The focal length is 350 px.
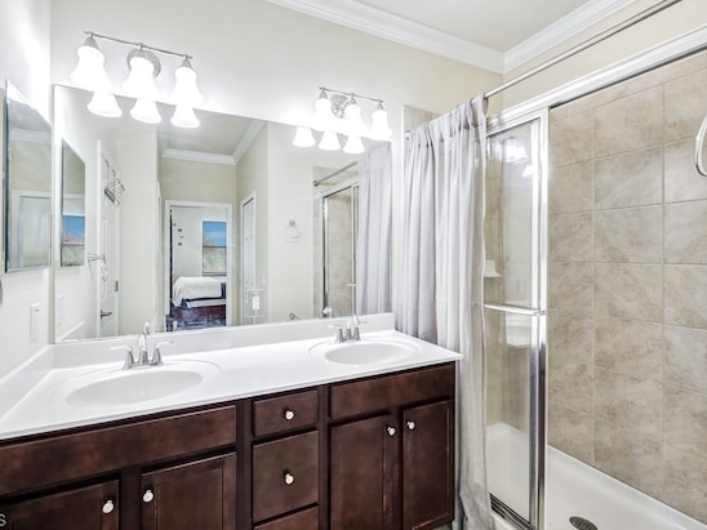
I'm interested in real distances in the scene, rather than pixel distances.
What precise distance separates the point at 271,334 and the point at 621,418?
204 cm

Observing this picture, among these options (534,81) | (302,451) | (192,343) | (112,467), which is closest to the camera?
(112,467)

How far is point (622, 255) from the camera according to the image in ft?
6.97

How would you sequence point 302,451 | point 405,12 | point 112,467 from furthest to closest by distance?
point 405,12 → point 302,451 → point 112,467

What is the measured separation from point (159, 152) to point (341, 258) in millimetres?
1079

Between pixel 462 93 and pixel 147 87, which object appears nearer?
pixel 147 87

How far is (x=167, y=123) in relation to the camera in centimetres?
159

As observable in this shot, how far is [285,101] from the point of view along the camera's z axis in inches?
74.1

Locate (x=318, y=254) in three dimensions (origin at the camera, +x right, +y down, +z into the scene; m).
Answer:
(-0.21, -0.06, 1.99)

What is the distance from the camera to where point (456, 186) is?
180cm

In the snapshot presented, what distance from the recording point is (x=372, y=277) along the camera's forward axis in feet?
7.18

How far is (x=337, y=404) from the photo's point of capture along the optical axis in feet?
4.55

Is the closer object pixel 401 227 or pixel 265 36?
pixel 265 36

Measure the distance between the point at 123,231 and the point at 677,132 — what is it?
108 inches

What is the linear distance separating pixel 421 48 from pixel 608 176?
1.37 metres

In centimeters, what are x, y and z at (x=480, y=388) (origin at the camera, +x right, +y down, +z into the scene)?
(61, 60, 178)

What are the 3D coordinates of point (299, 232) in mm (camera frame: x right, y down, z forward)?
(-301, -179, 1930)

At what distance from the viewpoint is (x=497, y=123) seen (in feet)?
5.68

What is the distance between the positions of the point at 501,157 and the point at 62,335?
6.99 feet

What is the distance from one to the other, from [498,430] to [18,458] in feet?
6.52

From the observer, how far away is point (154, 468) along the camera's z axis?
1.05m

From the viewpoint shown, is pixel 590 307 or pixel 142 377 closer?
pixel 142 377

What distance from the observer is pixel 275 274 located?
6.13ft
